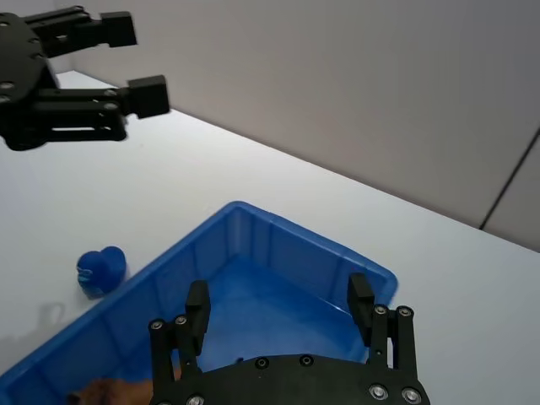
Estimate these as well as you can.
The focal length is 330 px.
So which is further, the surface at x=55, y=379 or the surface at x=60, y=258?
the surface at x=60, y=258
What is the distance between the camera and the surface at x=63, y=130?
roughly 160 millimeters
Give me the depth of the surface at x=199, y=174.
roughly 515 millimeters
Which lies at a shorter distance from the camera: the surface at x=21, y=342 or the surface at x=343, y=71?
the surface at x=21, y=342
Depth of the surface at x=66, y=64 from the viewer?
roughly 806 millimeters
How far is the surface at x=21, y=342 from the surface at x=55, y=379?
roughly 113 millimeters
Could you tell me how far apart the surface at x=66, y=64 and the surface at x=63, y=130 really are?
roughly 816 millimeters
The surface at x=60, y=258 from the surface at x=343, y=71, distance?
roughly 433 millimeters
